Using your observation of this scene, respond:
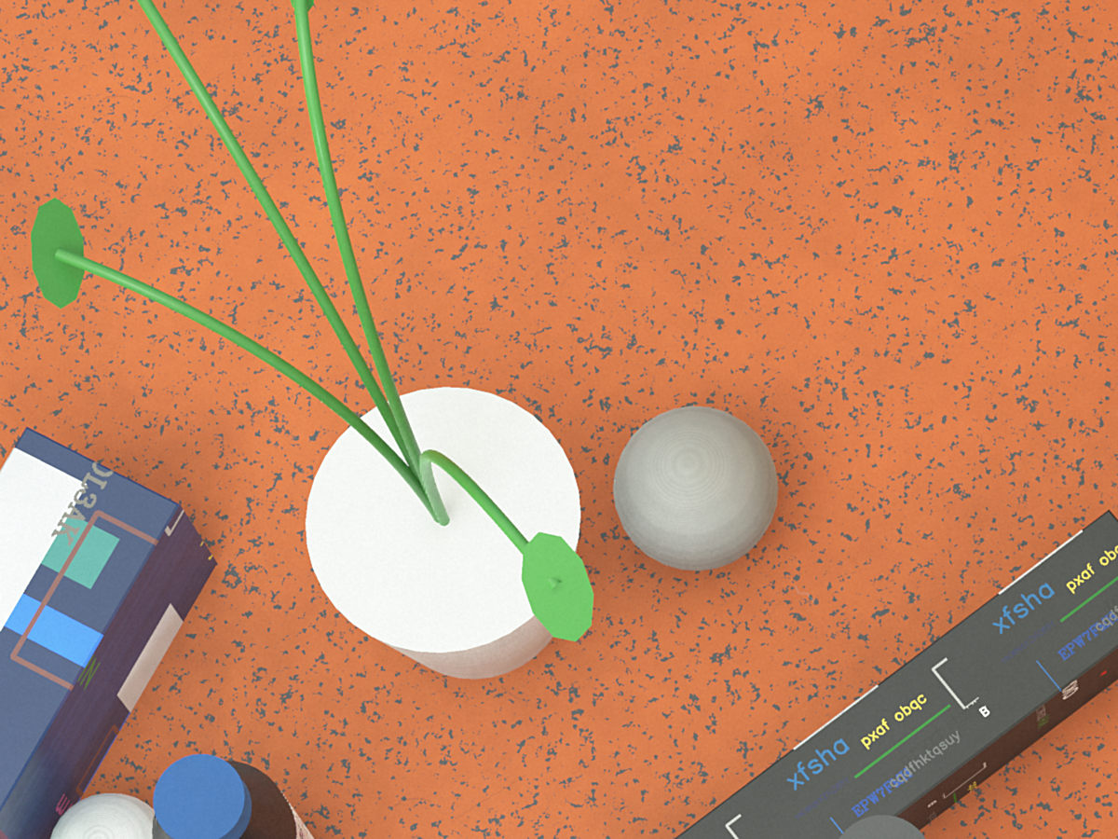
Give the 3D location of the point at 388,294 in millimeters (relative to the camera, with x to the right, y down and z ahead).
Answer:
(-61, -45, 1867)

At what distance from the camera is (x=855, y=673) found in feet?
5.911

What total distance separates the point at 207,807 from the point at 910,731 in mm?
243

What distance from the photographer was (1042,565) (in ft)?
5.790

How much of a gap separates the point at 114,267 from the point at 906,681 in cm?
33.7

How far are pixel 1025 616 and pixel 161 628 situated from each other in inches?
11.87

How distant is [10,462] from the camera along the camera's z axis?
5.865 ft

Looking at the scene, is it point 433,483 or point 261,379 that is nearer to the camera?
point 433,483

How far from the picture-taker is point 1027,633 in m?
1.758

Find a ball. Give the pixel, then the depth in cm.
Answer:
(695, 488), 177.1 cm

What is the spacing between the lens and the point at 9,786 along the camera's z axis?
175.1cm

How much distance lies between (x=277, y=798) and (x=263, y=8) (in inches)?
13.22

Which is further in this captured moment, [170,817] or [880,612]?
[880,612]

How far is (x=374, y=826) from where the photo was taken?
180.5 cm

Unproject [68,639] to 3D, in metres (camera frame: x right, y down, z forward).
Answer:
(-0.166, 0.075, 1.765)

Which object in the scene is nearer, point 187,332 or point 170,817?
point 170,817

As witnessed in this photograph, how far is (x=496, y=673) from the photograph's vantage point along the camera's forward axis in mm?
1811

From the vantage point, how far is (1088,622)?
5.764 ft
